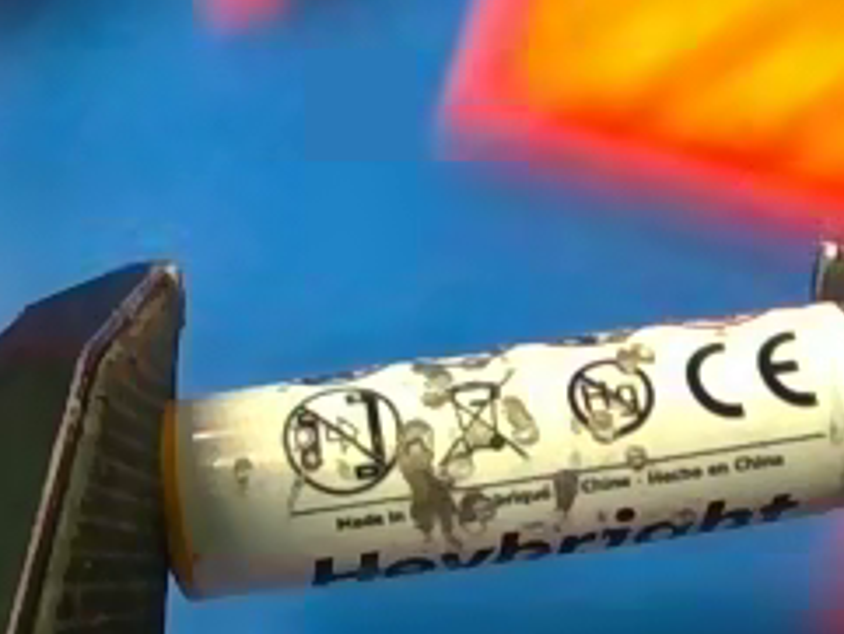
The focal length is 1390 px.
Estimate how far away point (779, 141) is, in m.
0.15
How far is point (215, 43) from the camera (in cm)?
16.6
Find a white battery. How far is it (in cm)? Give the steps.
Location: (537, 443)
Opposite edges: (512, 349), (541, 553)
Apparent size = sqrt((541 - 512)**2 + (553 - 349)**2) = 206 px
True size ~ 1.4 cm
Distance from the camera = focal length * true size / apparent size = 1390 * 1.4 / 206 = 9.4 cm
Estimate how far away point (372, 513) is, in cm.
9.1
